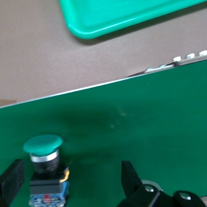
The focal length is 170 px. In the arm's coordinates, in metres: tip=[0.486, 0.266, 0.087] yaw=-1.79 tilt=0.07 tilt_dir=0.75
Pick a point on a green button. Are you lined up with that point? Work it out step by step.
Green button: pixel (44, 161)
Where the gripper would land: (76, 156)
Gap right in the image ≈ -0.032 m
Gap up in the image ≈ 0.000 m
Image right, in the arm's axes = (cos(yaw), sin(yaw)) = (cos(-1.79), sin(-1.79)) = (-0.217, -0.976)
Image up, in the arm's axes = (-sin(yaw), cos(yaw)) = (0.976, -0.217)
Move = gap right × image right + gap up × image up = -0.032 × (-0.217, -0.976) + 0.000 × (0.976, -0.217) = (0.007, 0.031) m
Goal = tip + move = (0.486, 0.266) + (0.007, 0.031) = (0.493, 0.297) m
Distance to move = √(0.007² + 0.031²) = 0.032 m
Lined up (within 0.02 m)? 0.032 ≥ 0.02, so no
